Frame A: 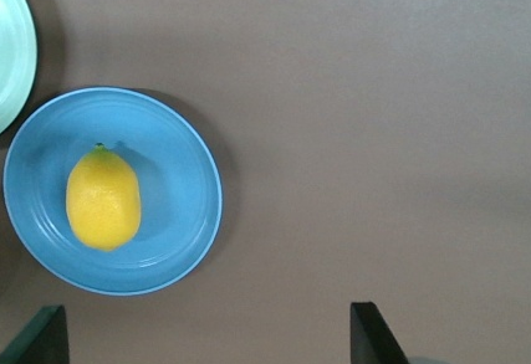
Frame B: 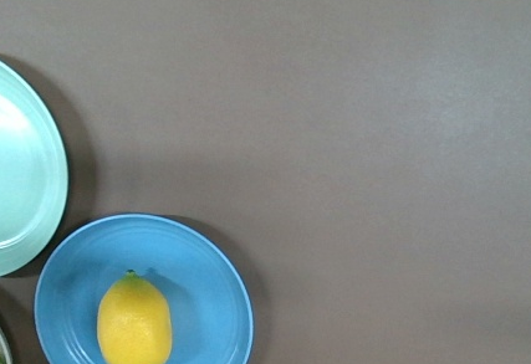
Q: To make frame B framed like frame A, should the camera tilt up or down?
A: down
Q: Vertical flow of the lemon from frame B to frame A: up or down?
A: up
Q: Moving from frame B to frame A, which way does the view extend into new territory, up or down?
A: down
